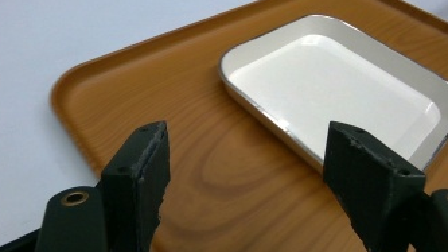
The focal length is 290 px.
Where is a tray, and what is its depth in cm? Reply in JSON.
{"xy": [311, 74], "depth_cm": 25.6}
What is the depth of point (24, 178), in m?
0.17
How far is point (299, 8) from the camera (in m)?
0.33
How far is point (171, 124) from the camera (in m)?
0.20
